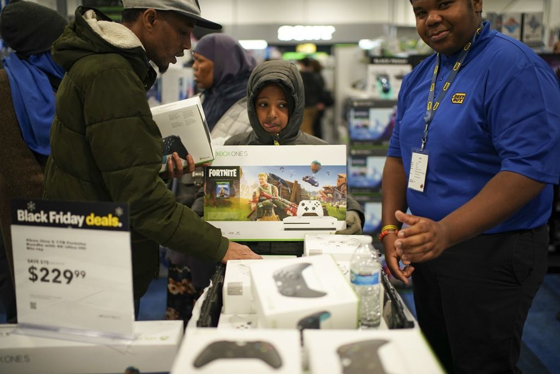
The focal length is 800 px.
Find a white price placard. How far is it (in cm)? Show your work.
Position in the image: (73, 267)
Endpoints: (42, 201), (104, 335)
Apparent size = √((104 − 42)² + (335 − 201)²) = 148 px
Physical size ≈ 28.5 cm
Distance = focal length × physical size ÷ apparent size = 800 × 28.5 ÷ 148 = 154.1 cm
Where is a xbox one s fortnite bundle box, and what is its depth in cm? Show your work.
Position in the image: (277, 191)
Endpoints: (205, 194), (346, 187)
Apparent size = √((346 − 205)² + (194 − 187)²) = 141 px
Physical size ≈ 36.2 cm
Distance = focal length × physical size ÷ apparent size = 800 × 36.2 ÷ 141 = 205.4 cm
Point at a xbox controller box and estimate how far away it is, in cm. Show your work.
Position in the image: (303, 293)
Endpoints: (252, 286), (356, 300)
Apparent size = √((356 − 252)² + (300 − 286)²) = 105 px
Physical size ≈ 20.4 cm
Distance = focal length × physical size ÷ apparent size = 800 × 20.4 ÷ 105 = 155.4 cm
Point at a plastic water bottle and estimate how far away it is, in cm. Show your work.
Position in the image: (367, 283)
Endpoints: (363, 237), (371, 328)
Apparent size = √((371 − 363)² + (328 − 237)²) = 91 px
Physical size ≈ 18.7 cm
Distance = focal length × physical size ÷ apparent size = 800 × 18.7 ÷ 91 = 164.4 cm
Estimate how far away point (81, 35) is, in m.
1.725
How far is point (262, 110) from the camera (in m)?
2.303
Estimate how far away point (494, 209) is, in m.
1.657
